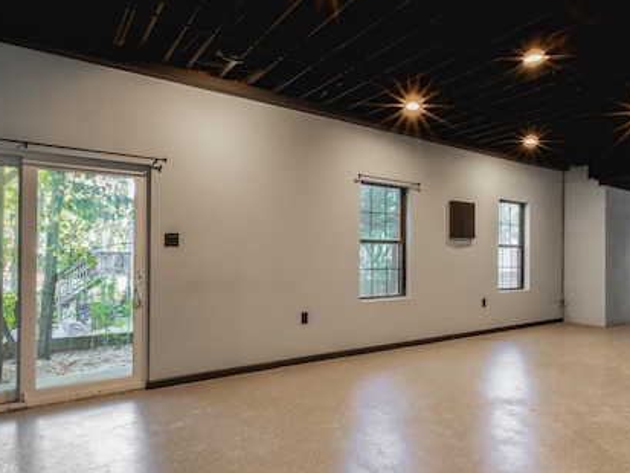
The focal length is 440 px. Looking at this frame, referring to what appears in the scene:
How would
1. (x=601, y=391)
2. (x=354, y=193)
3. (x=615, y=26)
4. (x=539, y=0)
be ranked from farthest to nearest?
(x=354, y=193), (x=601, y=391), (x=539, y=0), (x=615, y=26)

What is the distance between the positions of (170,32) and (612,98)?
13.7 ft

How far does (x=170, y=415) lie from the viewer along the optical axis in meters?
3.39

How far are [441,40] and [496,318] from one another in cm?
461

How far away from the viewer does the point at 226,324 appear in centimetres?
442

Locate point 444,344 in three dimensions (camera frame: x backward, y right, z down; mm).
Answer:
(-5745, 1765, 1455)

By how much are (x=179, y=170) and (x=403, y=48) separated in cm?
226

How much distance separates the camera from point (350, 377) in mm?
4257

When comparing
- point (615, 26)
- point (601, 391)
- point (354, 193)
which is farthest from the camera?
point (354, 193)

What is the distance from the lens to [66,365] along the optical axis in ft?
12.9

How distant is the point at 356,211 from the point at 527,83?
2.27 metres

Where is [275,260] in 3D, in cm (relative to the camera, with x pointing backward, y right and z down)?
(-472, -39, 25)

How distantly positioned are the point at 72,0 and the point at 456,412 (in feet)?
13.2

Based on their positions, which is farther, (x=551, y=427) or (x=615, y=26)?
(x=551, y=427)

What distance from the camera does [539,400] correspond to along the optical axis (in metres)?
3.42

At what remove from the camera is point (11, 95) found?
3690 millimetres

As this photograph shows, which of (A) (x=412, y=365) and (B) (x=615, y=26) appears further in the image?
(A) (x=412, y=365)

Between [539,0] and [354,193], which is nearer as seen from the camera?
[539,0]

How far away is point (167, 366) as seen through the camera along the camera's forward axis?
13.6ft

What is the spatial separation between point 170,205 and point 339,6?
2255mm

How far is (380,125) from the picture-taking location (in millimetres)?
5446

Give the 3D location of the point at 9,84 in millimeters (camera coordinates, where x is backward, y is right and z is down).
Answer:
(-3684, -2253, -1130)

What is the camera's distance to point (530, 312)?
6.94 m
